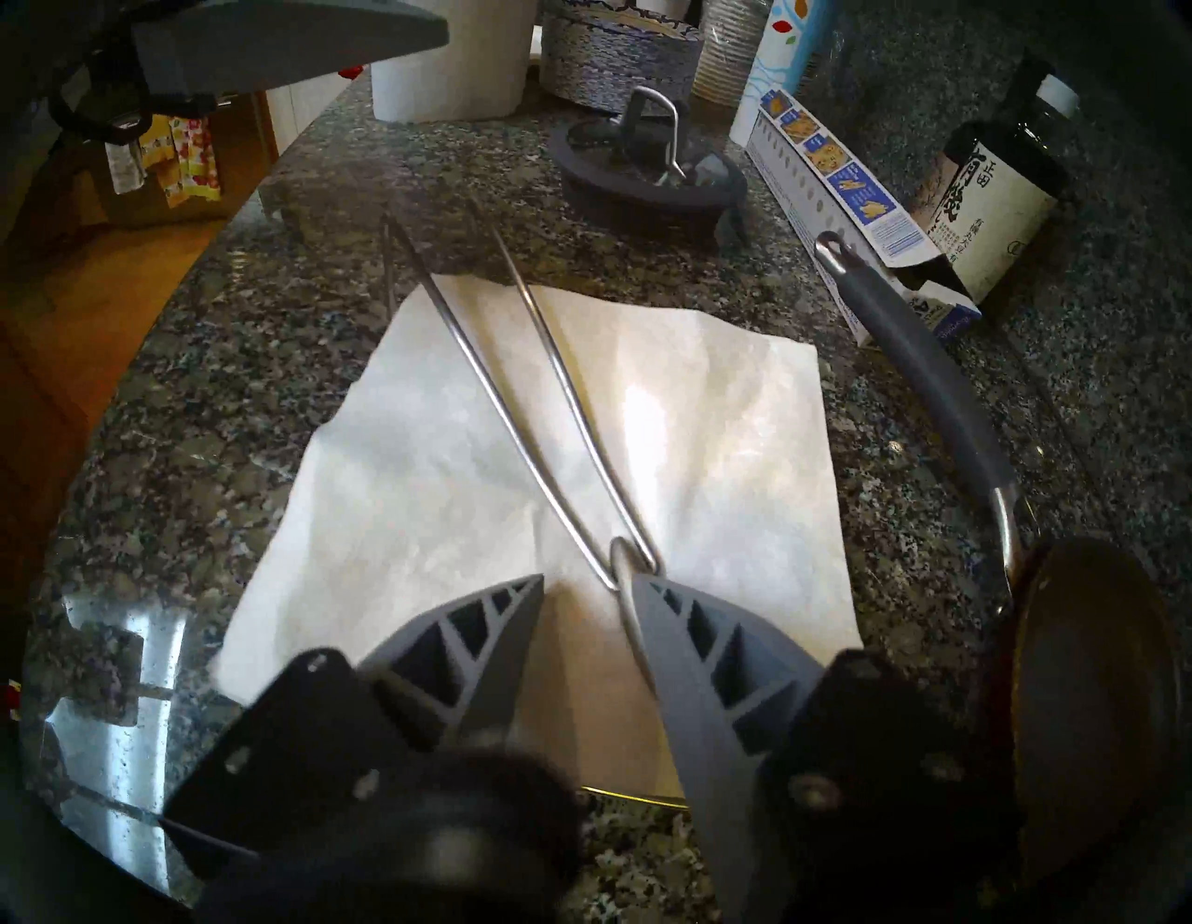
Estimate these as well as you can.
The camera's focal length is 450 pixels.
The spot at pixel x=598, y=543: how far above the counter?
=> Approximately 0.038 m.
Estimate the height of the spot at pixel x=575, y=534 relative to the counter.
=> Approximately 0.041 m.
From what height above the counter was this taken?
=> Approximately 0.165 m.
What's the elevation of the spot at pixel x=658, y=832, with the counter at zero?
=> Approximately 0.000 m.
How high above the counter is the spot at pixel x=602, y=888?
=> Approximately 0.000 m.
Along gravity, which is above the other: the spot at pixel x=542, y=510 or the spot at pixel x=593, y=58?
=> The spot at pixel x=593, y=58.
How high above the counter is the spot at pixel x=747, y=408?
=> Approximately 0.049 m.
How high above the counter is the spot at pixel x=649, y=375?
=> Approximately 0.046 m.
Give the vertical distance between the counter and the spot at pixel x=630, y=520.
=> Approximately 0.042 m.
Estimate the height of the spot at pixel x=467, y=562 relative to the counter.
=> Approximately 0.038 m.
